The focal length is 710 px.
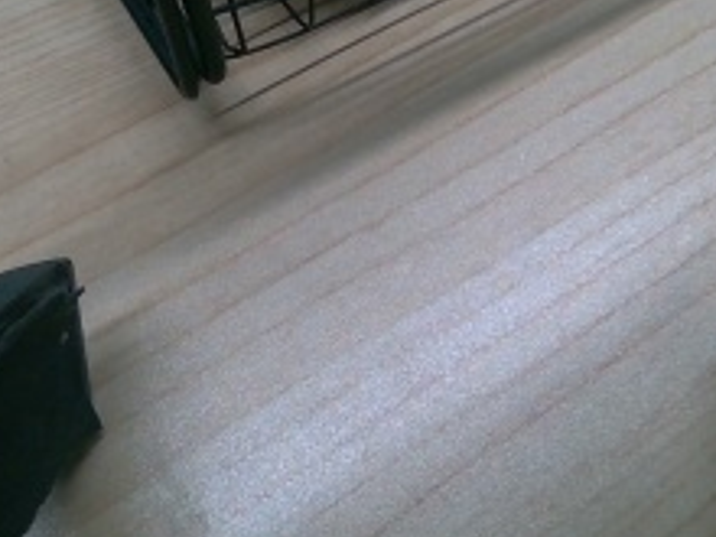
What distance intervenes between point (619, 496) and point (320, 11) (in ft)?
0.31

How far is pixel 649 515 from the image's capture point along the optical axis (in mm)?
91

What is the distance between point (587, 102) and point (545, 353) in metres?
0.05

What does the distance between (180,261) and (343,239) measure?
2.5cm

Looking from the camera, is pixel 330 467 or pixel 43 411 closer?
pixel 43 411

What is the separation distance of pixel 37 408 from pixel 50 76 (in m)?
0.07

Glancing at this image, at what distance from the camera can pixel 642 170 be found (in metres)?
0.11

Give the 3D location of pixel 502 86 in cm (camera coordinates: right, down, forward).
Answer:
(2.5, -3.1, 12.0)

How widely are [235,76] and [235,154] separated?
0.053ft

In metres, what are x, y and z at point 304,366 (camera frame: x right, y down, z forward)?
(-0.008, 0.014, 0.100)

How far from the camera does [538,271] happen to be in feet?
0.35

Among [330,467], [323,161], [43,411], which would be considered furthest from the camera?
[323,161]

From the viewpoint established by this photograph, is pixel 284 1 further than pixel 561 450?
Yes

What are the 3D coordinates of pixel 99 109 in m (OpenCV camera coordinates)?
(-0.044, -0.027, 0.118)

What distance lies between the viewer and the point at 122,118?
0.12 meters

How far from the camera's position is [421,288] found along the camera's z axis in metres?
0.10

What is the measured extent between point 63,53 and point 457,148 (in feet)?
0.23

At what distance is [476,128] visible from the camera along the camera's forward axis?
0.12m

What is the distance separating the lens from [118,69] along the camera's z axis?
122 millimetres

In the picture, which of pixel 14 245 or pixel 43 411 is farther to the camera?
pixel 14 245

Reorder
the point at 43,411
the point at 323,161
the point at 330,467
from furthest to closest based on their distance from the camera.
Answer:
the point at 323,161, the point at 330,467, the point at 43,411

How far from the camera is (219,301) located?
0.10 m

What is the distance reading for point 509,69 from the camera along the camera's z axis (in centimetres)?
12.2
